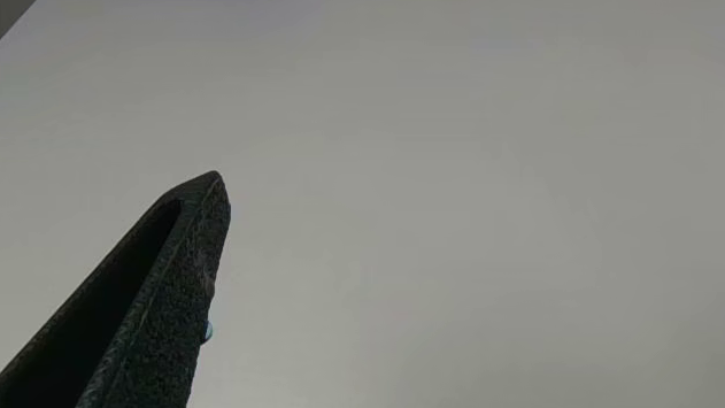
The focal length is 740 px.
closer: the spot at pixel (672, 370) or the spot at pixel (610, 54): the spot at pixel (672, 370)
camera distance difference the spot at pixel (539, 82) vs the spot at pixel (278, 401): 110 millimetres
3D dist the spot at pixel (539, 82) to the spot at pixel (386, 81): 77 millimetres
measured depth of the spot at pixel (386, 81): 376 millimetres
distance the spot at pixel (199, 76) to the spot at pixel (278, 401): 209 millimetres
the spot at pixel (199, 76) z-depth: 402 millimetres
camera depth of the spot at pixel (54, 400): 84 millimetres
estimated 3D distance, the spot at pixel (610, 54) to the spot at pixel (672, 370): 191 millimetres
